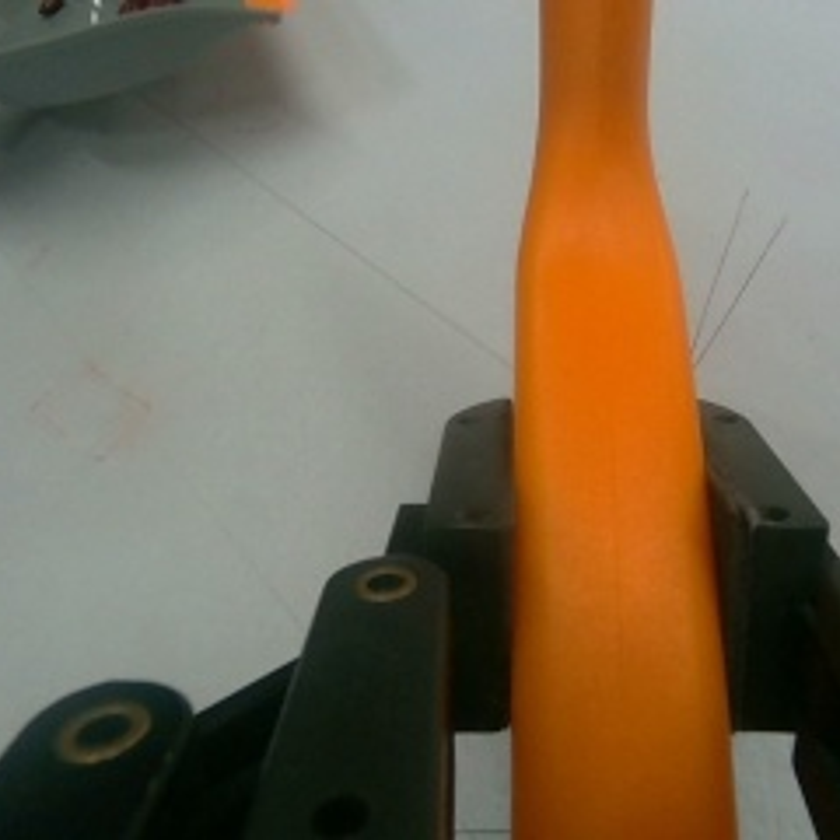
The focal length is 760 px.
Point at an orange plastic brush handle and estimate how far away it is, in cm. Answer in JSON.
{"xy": [621, 673], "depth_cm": 7.5}
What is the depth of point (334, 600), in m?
0.068
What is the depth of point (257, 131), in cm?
31.9
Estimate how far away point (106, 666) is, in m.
0.202
